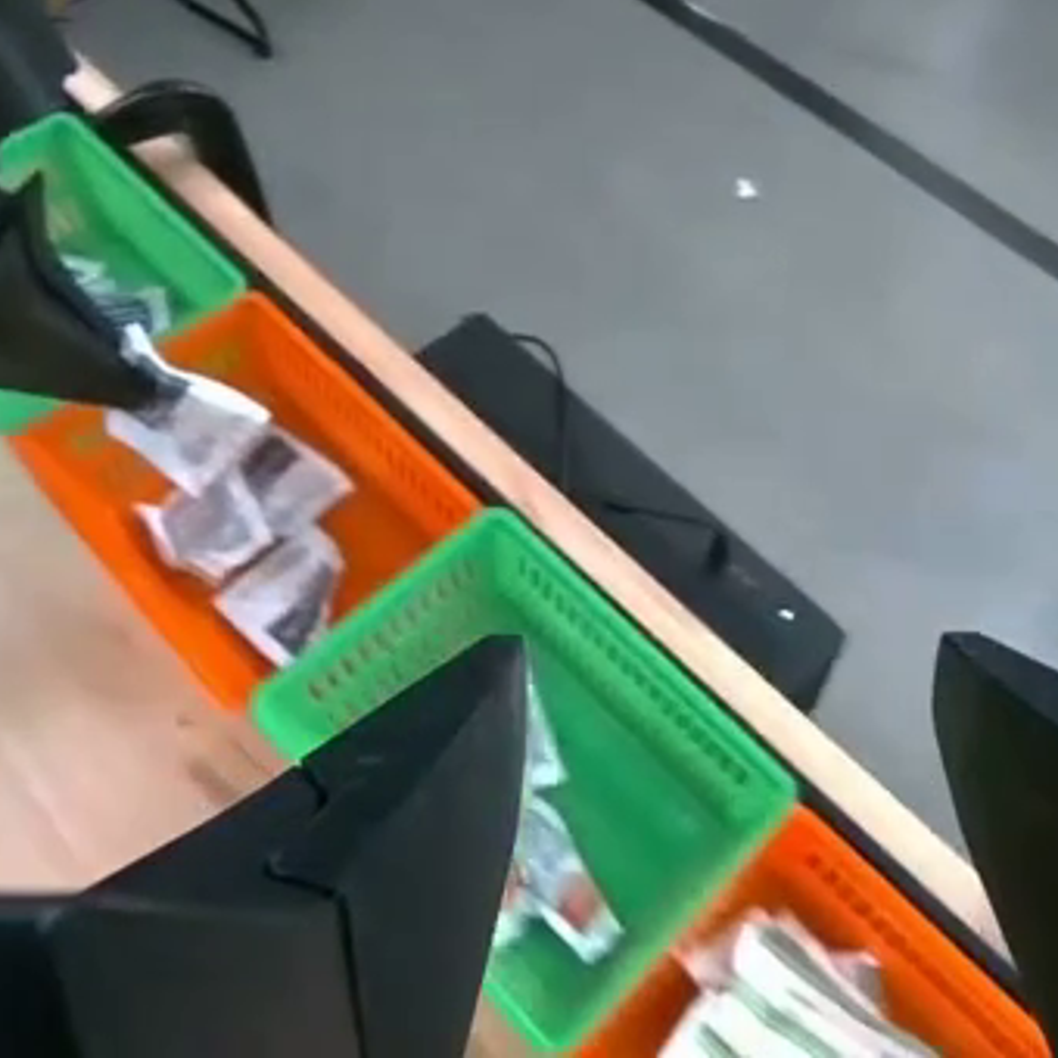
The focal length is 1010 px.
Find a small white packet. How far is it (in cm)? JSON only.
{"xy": [275, 602], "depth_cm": 40.2}
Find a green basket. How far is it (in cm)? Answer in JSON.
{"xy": [676, 798], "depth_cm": 37.7}
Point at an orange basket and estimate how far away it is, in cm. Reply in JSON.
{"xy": [247, 346], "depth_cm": 43.0}
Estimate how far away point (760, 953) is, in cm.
33.0
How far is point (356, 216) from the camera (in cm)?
166.9
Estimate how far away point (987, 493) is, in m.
1.479
